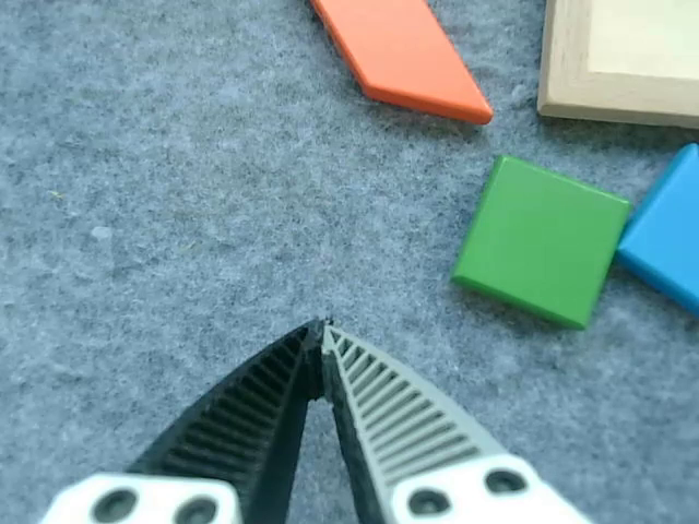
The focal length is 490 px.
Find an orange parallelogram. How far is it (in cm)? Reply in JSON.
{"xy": [399, 52], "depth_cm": 13.1}
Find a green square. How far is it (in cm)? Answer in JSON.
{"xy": [541, 254], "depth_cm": 12.4}
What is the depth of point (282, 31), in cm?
14.4
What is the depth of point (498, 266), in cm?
12.4
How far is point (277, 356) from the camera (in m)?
0.12
